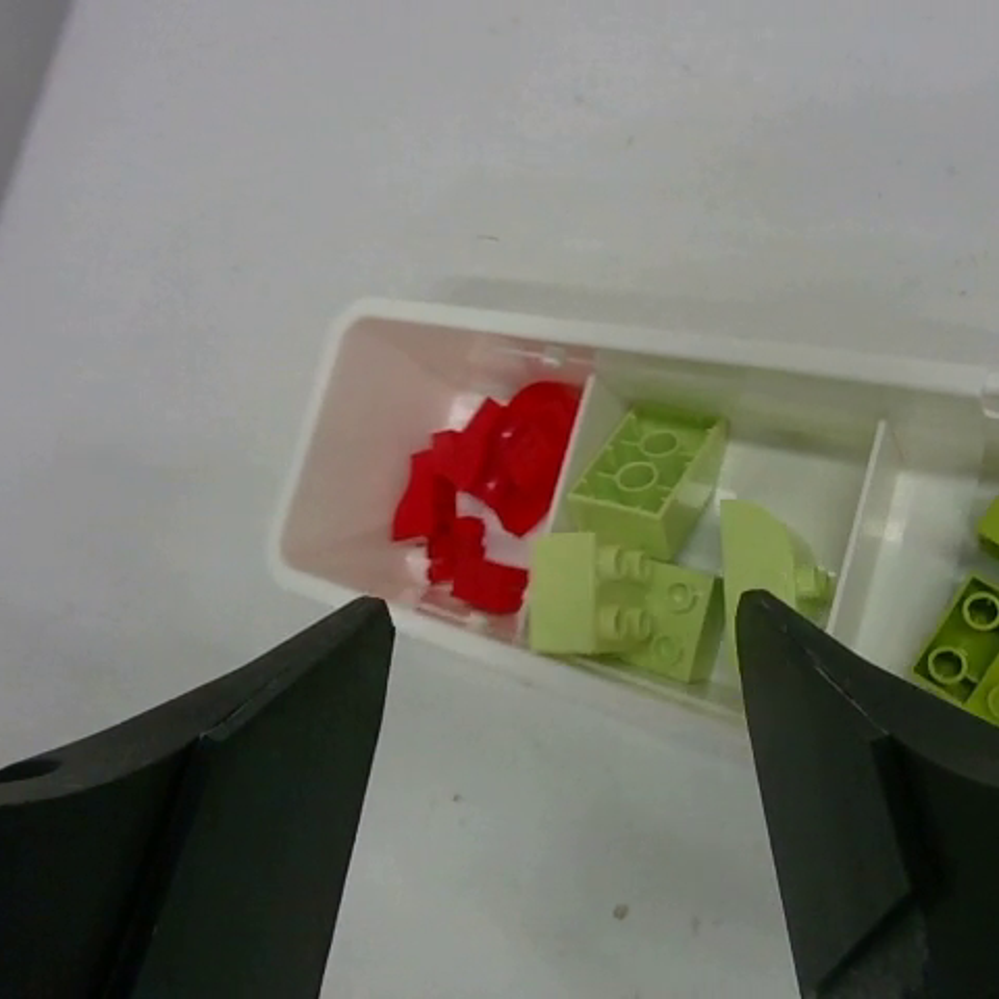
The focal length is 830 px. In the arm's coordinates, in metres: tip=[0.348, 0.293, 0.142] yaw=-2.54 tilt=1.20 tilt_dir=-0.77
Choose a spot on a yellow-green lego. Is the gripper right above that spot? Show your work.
Yellow-green lego: at (764, 556)
Where the gripper would land: (751, 661)
Offset right in the image ~ 0.017 m
Offset up in the image ~ 0.023 m
Image right, in the arm's axes = (cos(yaw), sin(yaw)) = (cos(-2.54), sin(-2.54)) = (-0.824, -0.566)
Image up, in the arm's axes = (-sin(yaw), cos(yaw)) = (0.566, -0.824)
Move = offset right * image right + offset up * image up = 0.017 * (-0.824, -0.566) + 0.023 * (0.566, -0.824) = (-0.001, -0.029) m
New position = tip + move = (0.348, 0.293) + (-0.001, -0.029) = (0.347, 0.264) m
Distance to move = sqrt((-0.001)**2 + (-0.029)**2) = 0.029 m
Lined up (within 0.02 m)? 0.029 >= 0.02, so no
